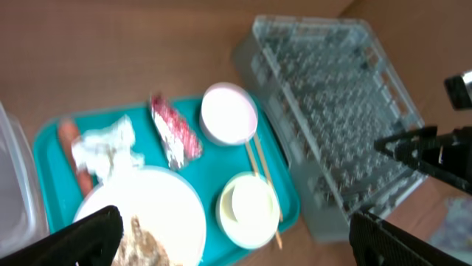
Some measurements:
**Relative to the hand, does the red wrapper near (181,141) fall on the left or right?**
left

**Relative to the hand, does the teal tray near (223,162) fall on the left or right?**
left

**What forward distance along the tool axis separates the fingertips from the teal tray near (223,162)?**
about 0.329 meters

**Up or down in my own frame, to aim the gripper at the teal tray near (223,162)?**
down

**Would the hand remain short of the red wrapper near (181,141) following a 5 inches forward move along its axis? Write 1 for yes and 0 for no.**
1

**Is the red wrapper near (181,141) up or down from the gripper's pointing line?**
down

